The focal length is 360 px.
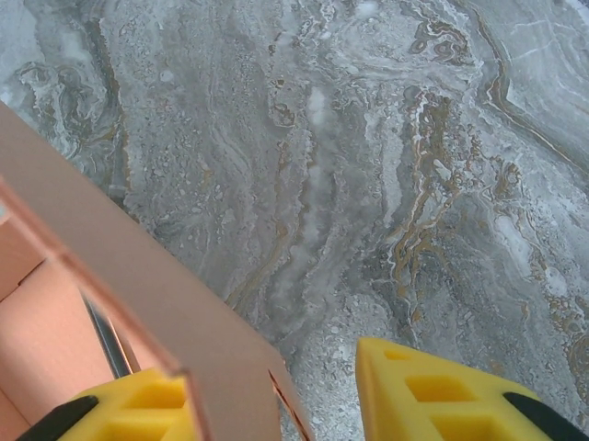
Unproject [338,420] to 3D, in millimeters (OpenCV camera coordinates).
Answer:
(22, 101, 181)

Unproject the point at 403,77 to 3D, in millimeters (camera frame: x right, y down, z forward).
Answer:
(81, -108, 269)

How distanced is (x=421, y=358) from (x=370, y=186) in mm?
165

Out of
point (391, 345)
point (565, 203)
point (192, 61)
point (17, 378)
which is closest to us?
point (391, 345)

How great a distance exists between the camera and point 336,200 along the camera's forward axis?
229mm

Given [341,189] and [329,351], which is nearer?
[329,351]

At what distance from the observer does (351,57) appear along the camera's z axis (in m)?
0.276

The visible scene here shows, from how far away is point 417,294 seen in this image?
0.206m

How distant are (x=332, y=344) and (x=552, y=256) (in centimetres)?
14.5

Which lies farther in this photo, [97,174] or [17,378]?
[97,174]

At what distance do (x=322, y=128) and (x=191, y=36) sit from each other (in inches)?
5.26

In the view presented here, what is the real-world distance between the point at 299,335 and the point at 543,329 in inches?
5.38

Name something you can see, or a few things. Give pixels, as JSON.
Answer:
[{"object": "raised card wall", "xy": [120, 276]}]

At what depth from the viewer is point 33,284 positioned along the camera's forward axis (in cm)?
20.3

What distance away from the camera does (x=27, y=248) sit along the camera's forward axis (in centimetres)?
19.4

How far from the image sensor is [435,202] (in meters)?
0.229

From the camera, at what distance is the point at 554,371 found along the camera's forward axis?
7.52 inches

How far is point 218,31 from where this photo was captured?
0.934ft
